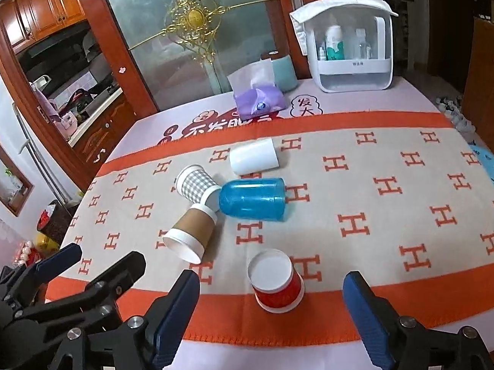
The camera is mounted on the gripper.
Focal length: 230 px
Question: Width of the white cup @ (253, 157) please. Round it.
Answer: To fit around the white cup @ (253, 157), the fingers should spread 6 centimeters.

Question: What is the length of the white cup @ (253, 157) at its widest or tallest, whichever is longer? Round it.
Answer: The real-world length of the white cup @ (253, 157) comes to approximately 9 centimeters.

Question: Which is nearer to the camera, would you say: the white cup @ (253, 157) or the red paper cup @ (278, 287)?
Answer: Of the white cup @ (253, 157) and the red paper cup @ (278, 287), the one in front from the camera's view is the red paper cup.

